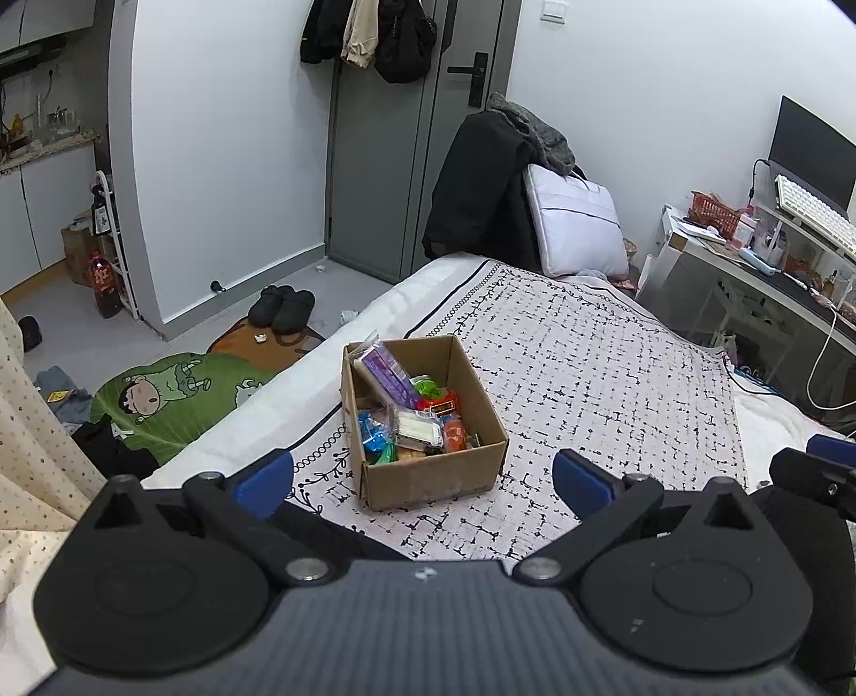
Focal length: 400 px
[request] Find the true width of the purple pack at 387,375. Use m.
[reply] That'd be about 0.045 m.
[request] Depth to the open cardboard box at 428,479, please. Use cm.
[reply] Somewhere near 38.8 cm.
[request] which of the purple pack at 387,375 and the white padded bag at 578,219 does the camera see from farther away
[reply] That's the white padded bag.
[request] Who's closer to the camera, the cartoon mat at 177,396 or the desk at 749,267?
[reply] The desk, it seems.
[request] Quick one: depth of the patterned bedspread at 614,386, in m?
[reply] Its depth is about 0.608 m.
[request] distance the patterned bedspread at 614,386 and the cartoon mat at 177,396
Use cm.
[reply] Roughly 115.3 cm.
